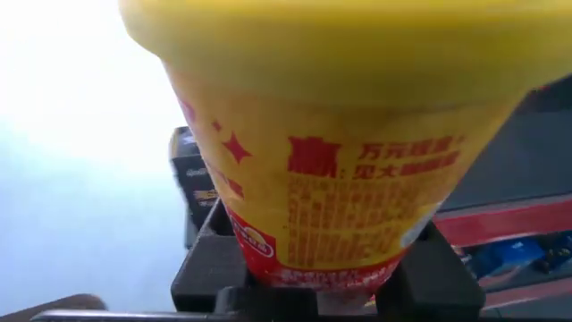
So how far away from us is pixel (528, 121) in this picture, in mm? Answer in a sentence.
The depth of pixel (528, 121) is 476 mm.
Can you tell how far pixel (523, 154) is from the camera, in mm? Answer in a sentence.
The distance from the camera to pixel (523, 154) comes out to 413 mm.
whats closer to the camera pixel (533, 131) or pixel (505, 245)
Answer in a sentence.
Of pixel (533, 131) and pixel (505, 245), nearest the camera position is pixel (505, 245).
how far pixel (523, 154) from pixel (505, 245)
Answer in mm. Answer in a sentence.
From pixel (523, 154) to pixel (505, 245) it is 136 mm.
